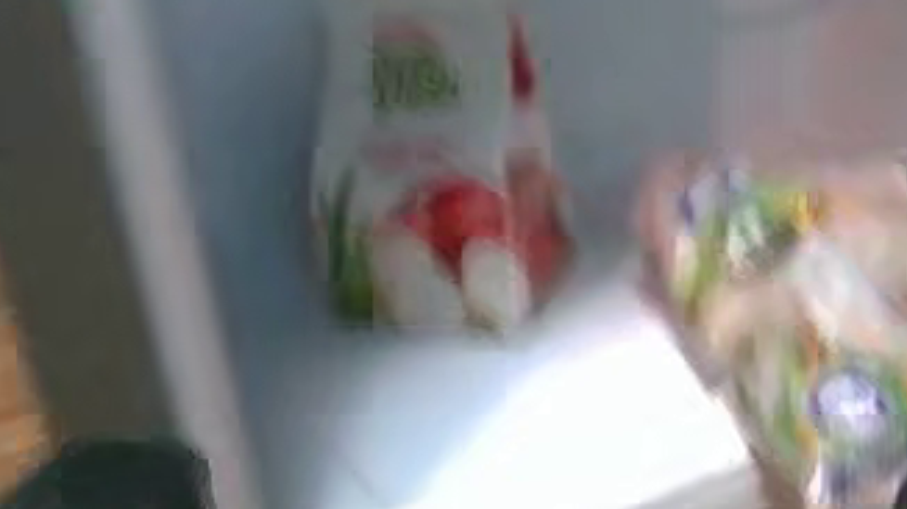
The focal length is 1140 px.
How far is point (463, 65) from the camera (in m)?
0.35
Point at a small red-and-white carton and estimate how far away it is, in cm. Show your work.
Location: (421, 148)
Edge pixels: (315, 144), (549, 144)
Span in the image = 549 − 315 = 234 px
True span ≈ 7.7 cm
Distance = focal length × true span / span in the image = 1140 × 7.7 / 234 = 37.5 cm
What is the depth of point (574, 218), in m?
0.43
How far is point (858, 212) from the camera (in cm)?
33.3
